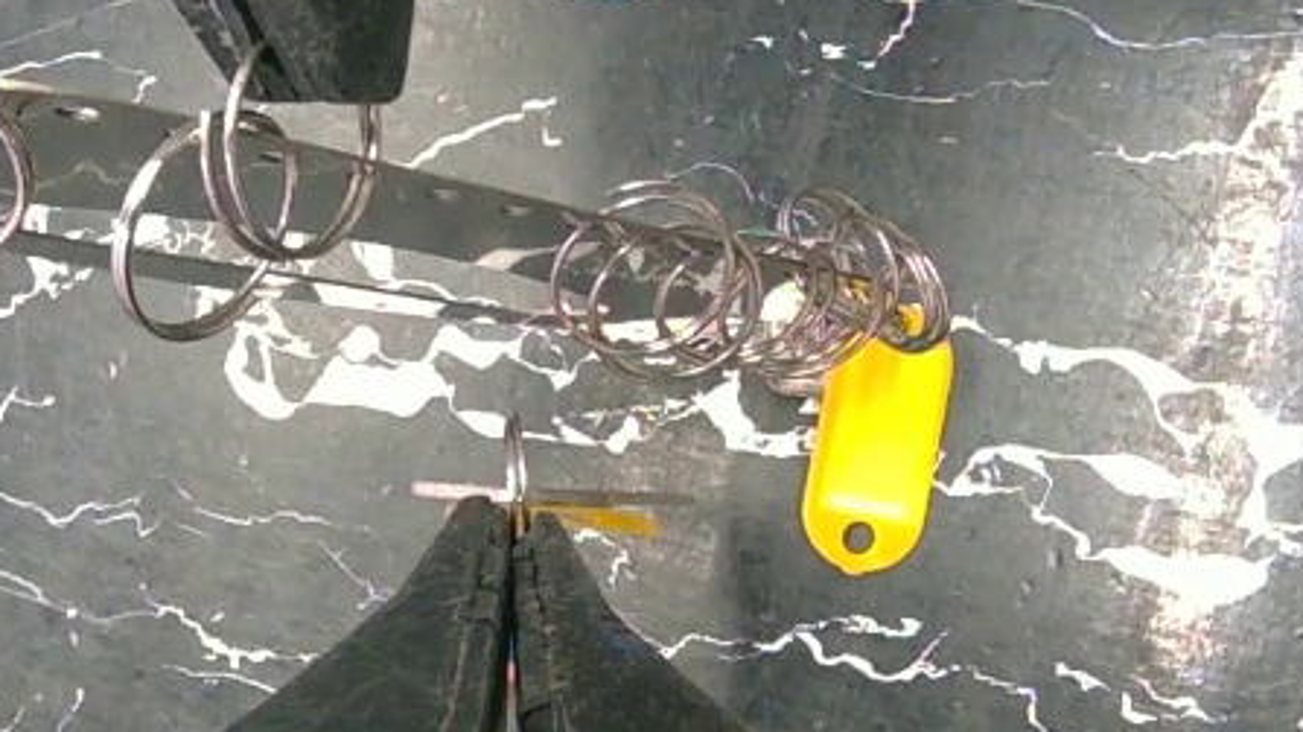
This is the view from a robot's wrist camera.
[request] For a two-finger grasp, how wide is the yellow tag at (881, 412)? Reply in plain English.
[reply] I'd put it at 0.021 metres.
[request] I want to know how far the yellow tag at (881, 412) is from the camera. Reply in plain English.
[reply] The yellow tag at (881, 412) sits about 0.227 metres away.
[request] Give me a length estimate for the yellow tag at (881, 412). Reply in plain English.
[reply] I make the yellow tag at (881, 412) about 0.041 metres.
